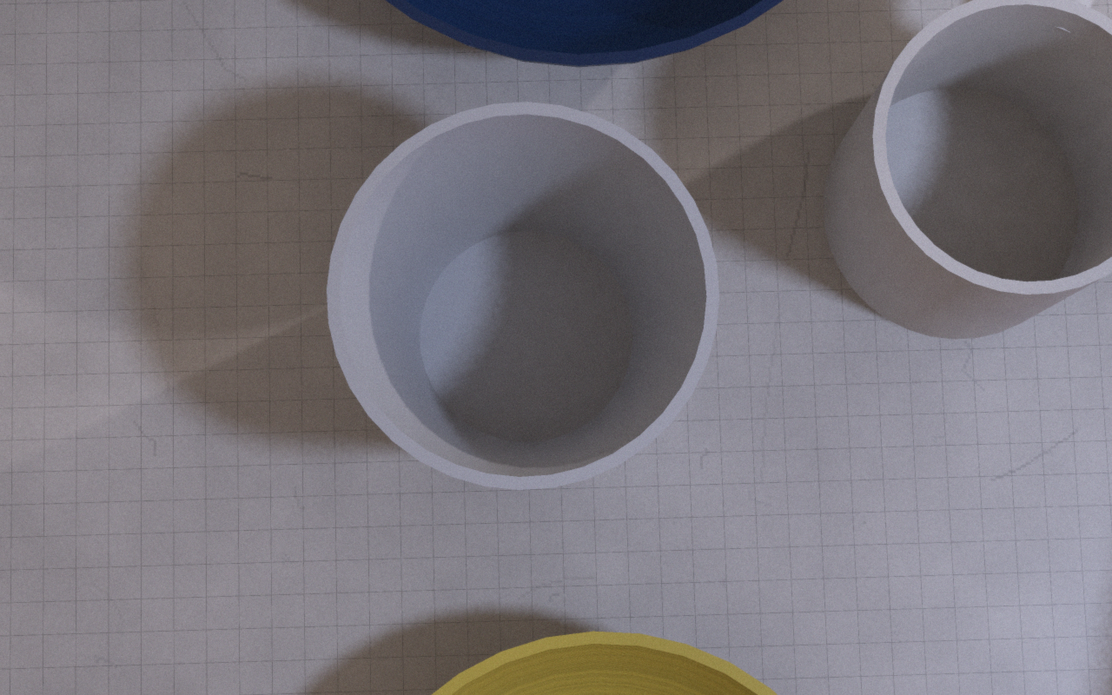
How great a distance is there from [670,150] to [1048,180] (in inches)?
4.09

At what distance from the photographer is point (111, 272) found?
20.03 inches

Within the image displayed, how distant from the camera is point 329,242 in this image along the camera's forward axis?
1.674 ft

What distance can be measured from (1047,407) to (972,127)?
7.9cm

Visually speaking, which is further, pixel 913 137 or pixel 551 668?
pixel 913 137

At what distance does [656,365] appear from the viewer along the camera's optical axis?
1.534 ft

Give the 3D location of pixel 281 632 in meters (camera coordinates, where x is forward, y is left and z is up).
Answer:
(0.497, 0.074, -0.076)

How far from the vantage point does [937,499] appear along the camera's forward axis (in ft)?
1.65

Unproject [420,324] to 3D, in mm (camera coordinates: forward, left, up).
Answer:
(503, 37, 6)

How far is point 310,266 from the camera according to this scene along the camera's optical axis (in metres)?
0.51

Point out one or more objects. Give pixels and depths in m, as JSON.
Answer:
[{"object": "cup", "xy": [523, 295], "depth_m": 0.504}]

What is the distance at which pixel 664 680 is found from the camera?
47.1 centimetres

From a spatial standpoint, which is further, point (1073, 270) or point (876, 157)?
point (1073, 270)

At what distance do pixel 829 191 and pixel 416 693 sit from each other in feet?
0.57

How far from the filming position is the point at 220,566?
499 mm

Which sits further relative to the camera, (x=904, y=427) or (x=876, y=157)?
(x=904, y=427)

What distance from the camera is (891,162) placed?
1.673 ft
